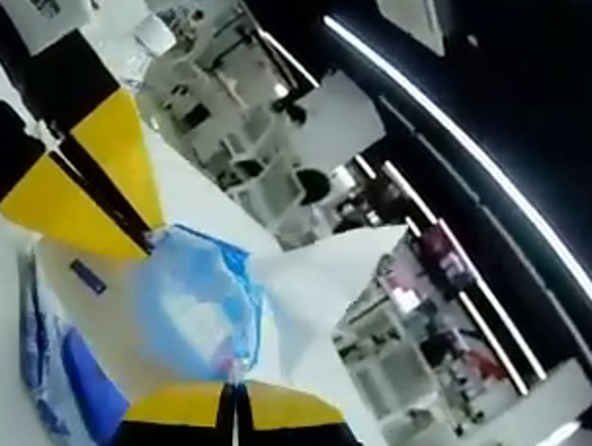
Say which is more distant from the camera: pixel [8, 351] or pixel [178, 310].
Ranking pixel [8, 351] and pixel [178, 310] by depth, the farther comes out as pixel [8, 351].
Say which is more distant from the camera: pixel [192, 255] or pixel [186, 415].
Ranking pixel [192, 255] and pixel [186, 415] by depth, the farther comes out as pixel [192, 255].
Say which is more distant from the camera: pixel [81, 114] or pixel [157, 28].
Ranking pixel [81, 114] and pixel [157, 28] by depth, the farther comes out as pixel [157, 28].
How far off is pixel [108, 337] from whoever took this picture? Report lengths in millimeters.
Seen from the camera, pixel [108, 337] lies at a depth of 131 mm.
How far apart are pixel [81, 114] and pixel [178, 310] in real space, point to point? Report lengths in millimeters.
The vector from pixel [81, 114] to pixel [178, 310] has a length of 72 mm.
Estimate, in the real 3D scene, the distance from pixel [157, 28] to pixel [108, 337]. Report lengths in millimeters.
The Euclidean distance from pixel [157, 28] to pixel [108, 337] measures 252 mm.
